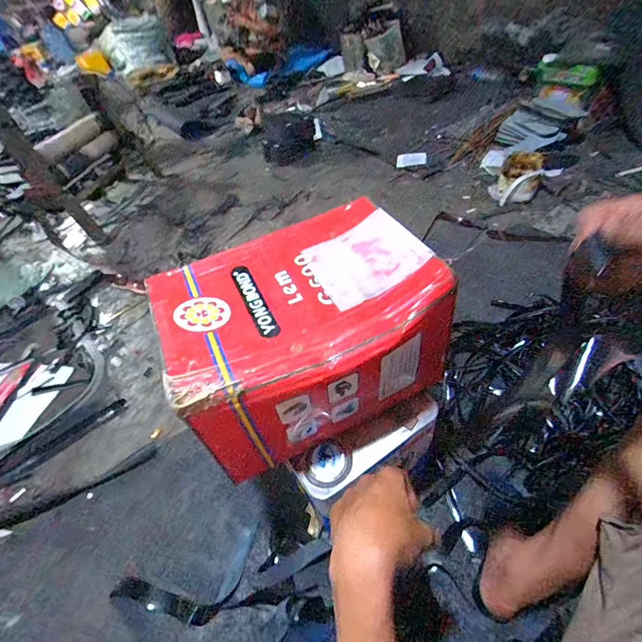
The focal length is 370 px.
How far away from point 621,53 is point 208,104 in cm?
218.2

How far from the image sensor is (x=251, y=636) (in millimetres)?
607

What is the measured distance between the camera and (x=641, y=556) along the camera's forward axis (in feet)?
1.367

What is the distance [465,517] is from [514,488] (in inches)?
4.34

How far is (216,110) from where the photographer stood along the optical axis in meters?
2.483

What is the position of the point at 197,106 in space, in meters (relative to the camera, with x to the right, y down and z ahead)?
(-0.822, -1.423, 2.461)

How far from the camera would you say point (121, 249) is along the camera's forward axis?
5.007 feet

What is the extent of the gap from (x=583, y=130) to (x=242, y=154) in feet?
4.683

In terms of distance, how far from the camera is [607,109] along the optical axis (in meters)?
1.254

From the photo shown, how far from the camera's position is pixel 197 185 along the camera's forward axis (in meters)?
1.842

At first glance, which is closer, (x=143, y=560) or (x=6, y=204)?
(x=143, y=560)

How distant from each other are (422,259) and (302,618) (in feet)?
1.890

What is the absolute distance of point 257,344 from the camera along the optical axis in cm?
42.7

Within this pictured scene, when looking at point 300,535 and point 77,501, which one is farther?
point 77,501

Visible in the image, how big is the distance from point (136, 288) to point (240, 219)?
509 mm

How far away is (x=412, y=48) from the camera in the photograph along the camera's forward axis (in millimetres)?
2235

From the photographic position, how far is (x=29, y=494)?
80.0cm

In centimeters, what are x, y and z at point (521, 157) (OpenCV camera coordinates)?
(70.2, -57.2, 129.8)

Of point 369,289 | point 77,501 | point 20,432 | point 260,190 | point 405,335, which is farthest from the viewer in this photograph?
point 260,190

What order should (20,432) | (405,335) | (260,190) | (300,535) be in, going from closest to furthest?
(405,335)
(300,535)
(20,432)
(260,190)

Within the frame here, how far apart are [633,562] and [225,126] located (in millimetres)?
2811

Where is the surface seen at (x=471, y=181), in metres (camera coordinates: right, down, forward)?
(0.553, -0.512, 1.358)

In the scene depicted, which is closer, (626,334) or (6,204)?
(626,334)
